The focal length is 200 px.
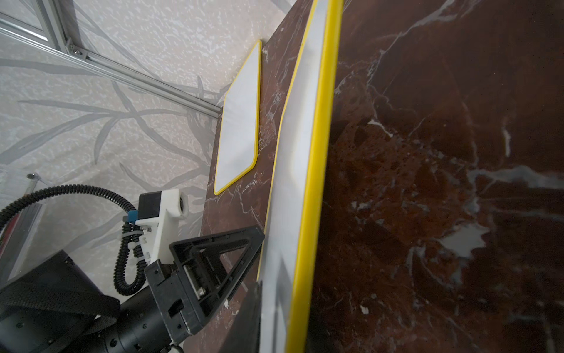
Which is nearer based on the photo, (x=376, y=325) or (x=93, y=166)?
(x=376, y=325)

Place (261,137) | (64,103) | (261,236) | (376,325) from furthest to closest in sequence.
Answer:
(64,103) → (261,137) → (261,236) → (376,325)

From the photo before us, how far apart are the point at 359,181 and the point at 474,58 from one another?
0.100 meters

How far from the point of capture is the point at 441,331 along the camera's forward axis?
10.9cm

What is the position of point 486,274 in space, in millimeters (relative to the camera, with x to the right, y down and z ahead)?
(107, 45, 100)

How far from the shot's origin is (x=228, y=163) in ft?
1.477

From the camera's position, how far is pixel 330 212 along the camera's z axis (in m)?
0.189

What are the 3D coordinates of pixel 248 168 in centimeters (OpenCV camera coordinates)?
(-4.9, -1.5, 35.7)

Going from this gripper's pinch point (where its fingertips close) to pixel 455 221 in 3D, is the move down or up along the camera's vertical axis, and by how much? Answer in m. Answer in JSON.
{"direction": "up", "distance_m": 0.027}

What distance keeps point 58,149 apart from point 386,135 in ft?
2.220

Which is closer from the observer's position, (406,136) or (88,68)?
(406,136)

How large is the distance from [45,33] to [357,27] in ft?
2.122

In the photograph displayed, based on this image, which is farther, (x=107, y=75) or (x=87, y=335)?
(x=107, y=75)

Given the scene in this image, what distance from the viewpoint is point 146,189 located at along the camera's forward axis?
21.69 inches

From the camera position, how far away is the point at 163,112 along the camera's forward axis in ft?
2.006

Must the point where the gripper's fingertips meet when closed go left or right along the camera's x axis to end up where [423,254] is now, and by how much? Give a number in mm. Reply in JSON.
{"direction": "right", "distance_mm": 91}

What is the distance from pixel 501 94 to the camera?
0.356 ft

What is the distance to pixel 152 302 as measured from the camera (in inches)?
7.05

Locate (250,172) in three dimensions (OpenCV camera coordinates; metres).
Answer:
(-0.046, -0.008, 0.357)

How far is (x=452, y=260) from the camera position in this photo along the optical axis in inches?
4.37

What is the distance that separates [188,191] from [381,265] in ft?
1.902

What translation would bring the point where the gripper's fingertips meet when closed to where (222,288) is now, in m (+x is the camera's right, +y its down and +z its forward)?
(-0.044, 0.035, 0.069)

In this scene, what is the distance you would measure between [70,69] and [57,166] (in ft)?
0.777

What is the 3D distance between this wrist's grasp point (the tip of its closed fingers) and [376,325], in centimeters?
9.2

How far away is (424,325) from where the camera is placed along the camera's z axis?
0.379 ft

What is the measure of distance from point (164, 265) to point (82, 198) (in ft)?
1.543

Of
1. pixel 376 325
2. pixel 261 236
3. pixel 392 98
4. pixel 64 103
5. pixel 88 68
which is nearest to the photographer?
pixel 376 325
